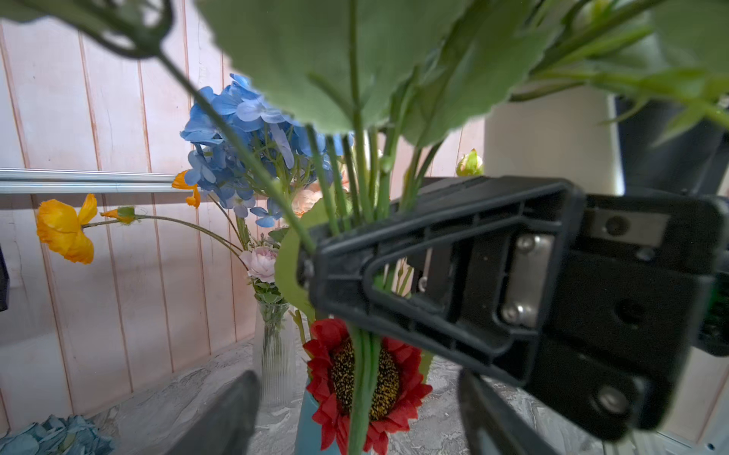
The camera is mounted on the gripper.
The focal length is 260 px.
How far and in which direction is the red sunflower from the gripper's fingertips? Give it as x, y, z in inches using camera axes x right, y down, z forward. (1.3, 2.2, 3.6)
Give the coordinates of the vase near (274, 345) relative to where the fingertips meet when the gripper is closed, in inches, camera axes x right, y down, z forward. (-6.0, 5.5, 14.9)
